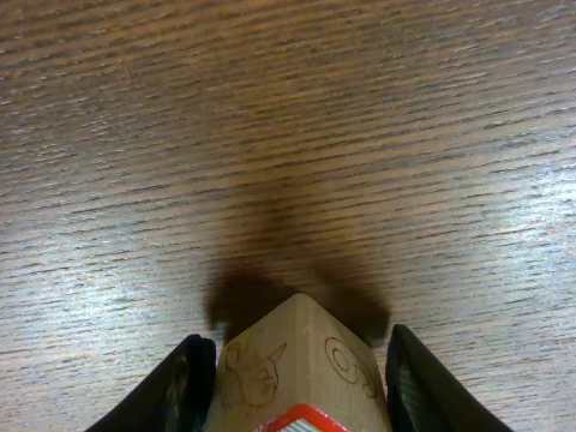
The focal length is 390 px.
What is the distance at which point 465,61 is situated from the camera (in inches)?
2.73

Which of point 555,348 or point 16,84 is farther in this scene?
point 555,348

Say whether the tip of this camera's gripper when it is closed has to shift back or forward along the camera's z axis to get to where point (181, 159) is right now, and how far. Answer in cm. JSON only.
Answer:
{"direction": "back", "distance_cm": 1.7}

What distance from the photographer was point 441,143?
76mm

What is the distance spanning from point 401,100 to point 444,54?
0.01 meters

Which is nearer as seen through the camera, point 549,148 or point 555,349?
point 549,148

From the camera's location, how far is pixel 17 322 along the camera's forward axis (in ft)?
0.33

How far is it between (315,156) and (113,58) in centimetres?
4.1

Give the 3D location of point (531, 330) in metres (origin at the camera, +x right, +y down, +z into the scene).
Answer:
(0.062, 0.029, 0.099)

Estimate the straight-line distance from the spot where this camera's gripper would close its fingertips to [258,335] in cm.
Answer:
1.0

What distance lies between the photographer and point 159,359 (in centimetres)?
10.6

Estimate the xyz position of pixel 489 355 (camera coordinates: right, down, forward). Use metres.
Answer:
(0.053, 0.037, 0.103)

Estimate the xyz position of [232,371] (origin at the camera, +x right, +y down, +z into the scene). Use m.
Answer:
(-0.012, 0.035, 0.087)

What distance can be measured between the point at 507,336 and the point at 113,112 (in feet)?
0.35

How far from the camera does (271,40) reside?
6.8 centimetres

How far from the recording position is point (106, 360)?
4.19 inches

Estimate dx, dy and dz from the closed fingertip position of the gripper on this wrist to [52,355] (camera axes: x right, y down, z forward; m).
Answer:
(-0.064, 0.004, 0.011)

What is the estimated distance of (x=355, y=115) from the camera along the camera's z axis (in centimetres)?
7.4

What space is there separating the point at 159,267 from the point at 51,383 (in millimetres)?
57

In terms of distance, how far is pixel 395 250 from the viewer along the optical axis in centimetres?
8.8

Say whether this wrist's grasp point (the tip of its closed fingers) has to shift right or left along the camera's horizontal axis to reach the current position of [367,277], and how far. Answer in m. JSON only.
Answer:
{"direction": "right", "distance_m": 0.020}

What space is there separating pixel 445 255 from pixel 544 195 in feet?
0.08

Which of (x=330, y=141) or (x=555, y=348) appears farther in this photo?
(x=555, y=348)

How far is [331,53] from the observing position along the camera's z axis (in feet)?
0.23
